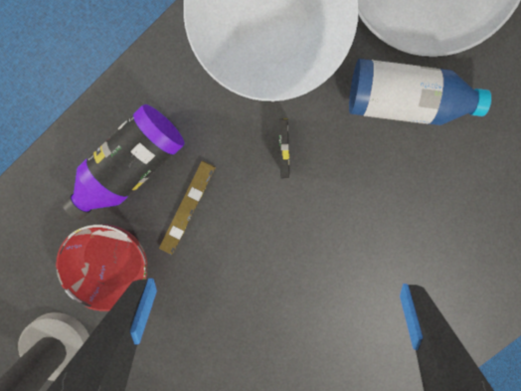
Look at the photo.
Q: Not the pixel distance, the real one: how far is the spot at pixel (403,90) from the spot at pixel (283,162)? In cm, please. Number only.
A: 15.3
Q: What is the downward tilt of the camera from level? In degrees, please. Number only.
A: 77
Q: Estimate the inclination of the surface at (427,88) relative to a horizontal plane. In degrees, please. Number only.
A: 11
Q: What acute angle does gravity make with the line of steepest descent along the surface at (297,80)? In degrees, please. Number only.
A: 30
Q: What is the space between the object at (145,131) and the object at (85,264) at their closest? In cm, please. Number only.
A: 1.0
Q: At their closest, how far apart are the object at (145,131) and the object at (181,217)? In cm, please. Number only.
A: 3.2
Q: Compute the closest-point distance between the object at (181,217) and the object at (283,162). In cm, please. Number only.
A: 8.4
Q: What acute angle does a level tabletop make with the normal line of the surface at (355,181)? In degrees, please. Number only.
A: 90
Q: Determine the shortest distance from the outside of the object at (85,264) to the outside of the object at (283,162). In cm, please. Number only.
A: 19.4
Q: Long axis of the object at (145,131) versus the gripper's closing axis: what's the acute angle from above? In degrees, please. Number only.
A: 43
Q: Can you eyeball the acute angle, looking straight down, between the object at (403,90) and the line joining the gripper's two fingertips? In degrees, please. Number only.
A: 6
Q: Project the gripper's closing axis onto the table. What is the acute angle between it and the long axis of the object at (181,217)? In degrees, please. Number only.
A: 64
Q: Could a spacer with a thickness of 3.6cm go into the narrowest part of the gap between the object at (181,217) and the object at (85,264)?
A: No
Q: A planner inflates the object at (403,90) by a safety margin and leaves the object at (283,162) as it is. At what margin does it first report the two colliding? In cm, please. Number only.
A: 7.3
